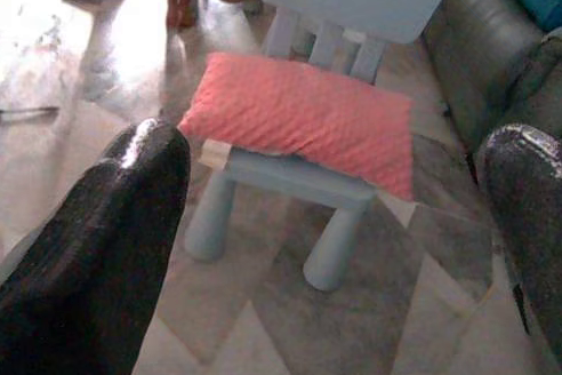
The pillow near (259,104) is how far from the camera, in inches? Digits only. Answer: 31.5
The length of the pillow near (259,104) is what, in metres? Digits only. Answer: 0.386
